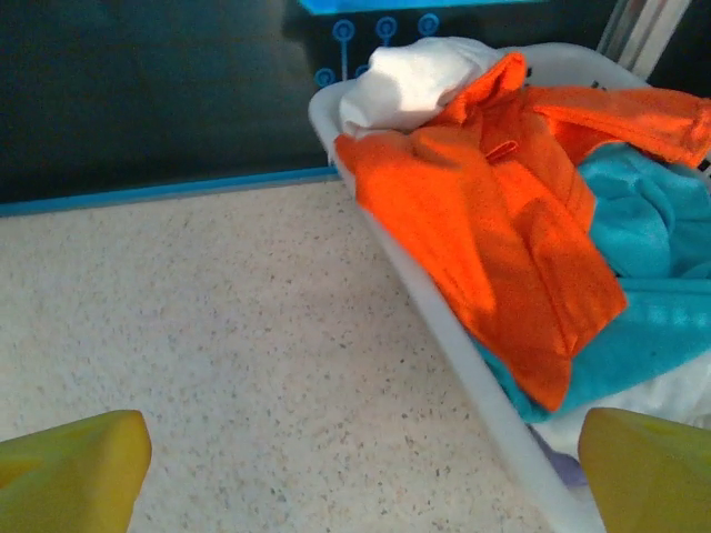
Going by the photo, to move the white cloth seen at x=411, y=82 to where the teal-blue cloth seen at x=656, y=279 is, would you go right or left?
Options: left | right
-> right
Right or left: which way would the bright orange t-shirt seen at x=489, y=210 need to move to be horizontally centred in the frame?
Options: left | right
-> left
So in this frame, is the gripper off to the left or the right of the white basket seen at x=444, y=333?
Options: right | left
-> left
In which vertical direction within the image would the gripper move away from the white cloth seen at x=411, y=82?
Options: down | up
-> down
To get to the bright orange t-shirt seen at x=489, y=210, does the white basket seen at x=444, y=333 need to travel up or down in the frame?
Options: down | up
-> up
quick depth q: does the white cloth seen at x=411, y=82 need to go farther from the cam or closer to the cam to get to the white basket seen at x=444, y=333?
Options: closer | farther
-> closer
